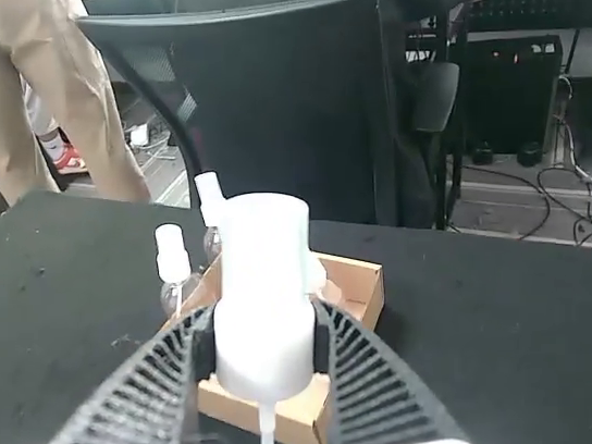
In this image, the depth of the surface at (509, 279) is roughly 41.5 cm.
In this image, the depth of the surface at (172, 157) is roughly 195.2 cm.
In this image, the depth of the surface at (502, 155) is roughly 146.6 cm.
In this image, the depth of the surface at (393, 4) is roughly 60.8 cm.
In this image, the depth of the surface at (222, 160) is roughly 76.9 cm.
